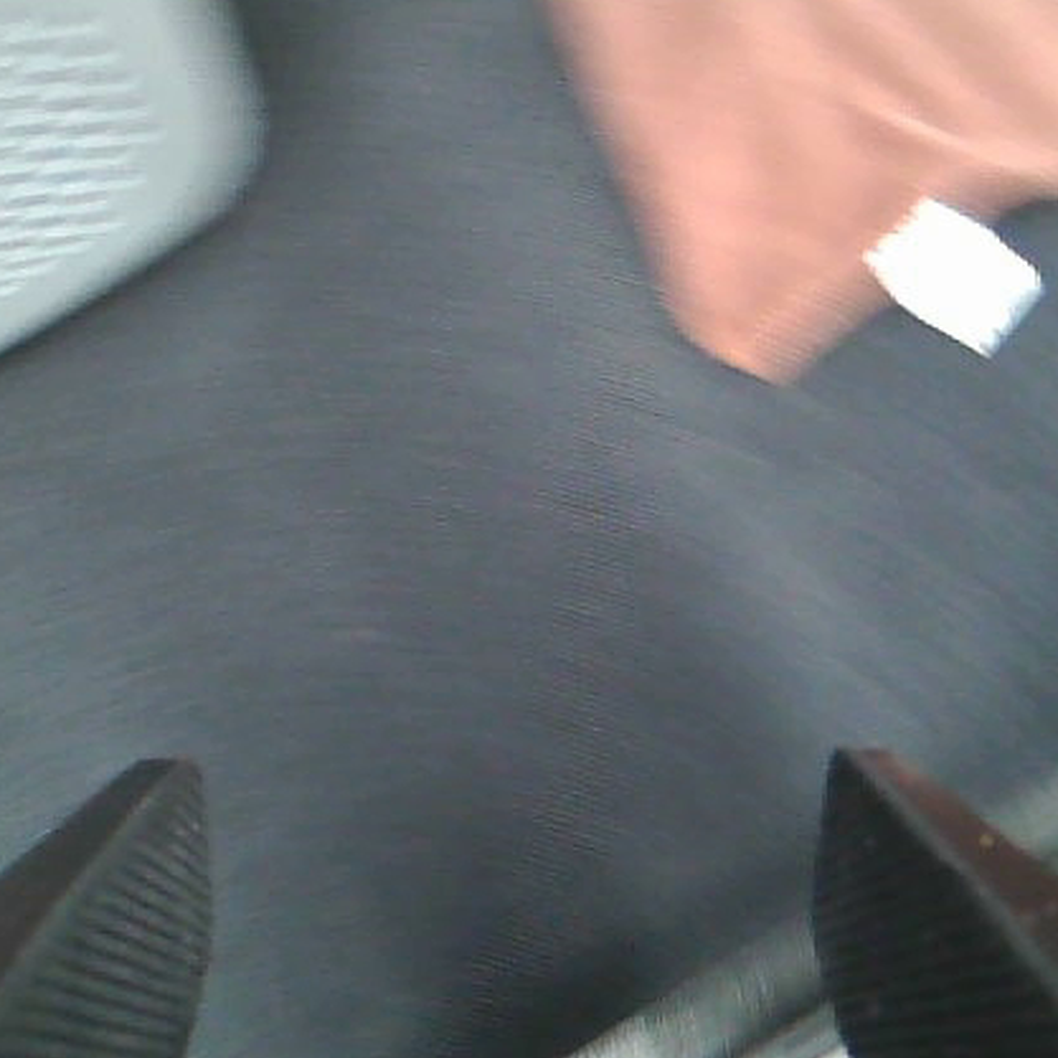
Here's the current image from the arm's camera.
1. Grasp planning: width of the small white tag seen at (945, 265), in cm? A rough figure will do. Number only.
4
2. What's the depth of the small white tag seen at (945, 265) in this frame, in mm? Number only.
344
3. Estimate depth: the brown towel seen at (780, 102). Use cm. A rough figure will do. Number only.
36
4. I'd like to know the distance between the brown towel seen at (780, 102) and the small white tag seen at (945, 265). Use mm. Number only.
66
